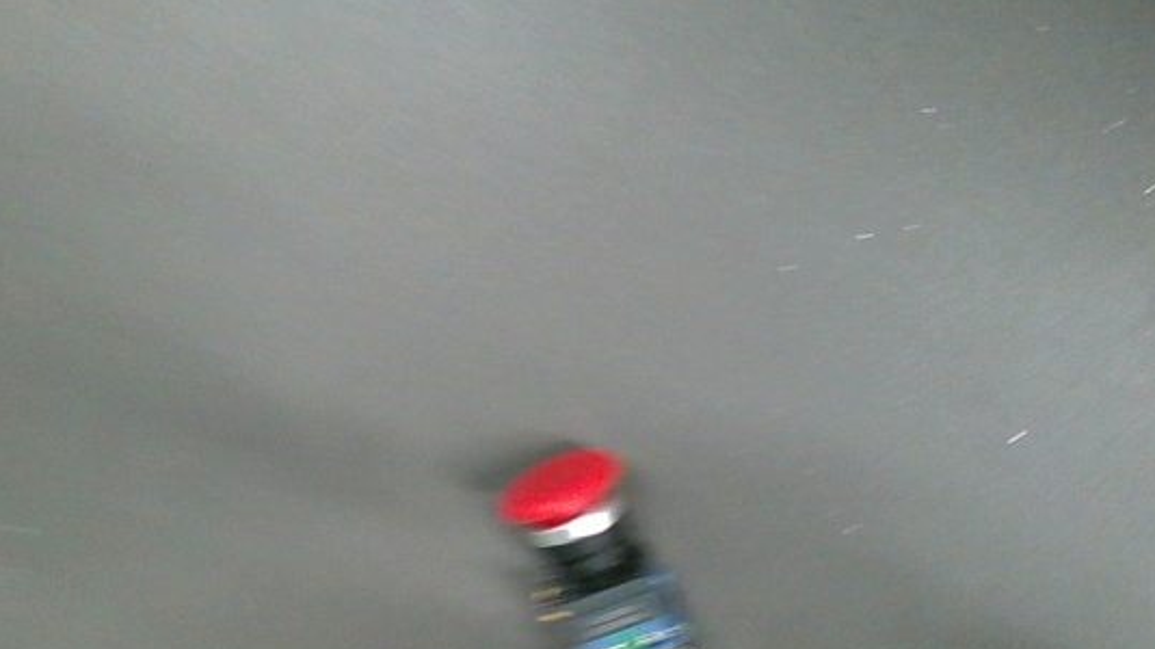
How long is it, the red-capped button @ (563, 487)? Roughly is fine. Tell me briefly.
I'd guess 4 cm.
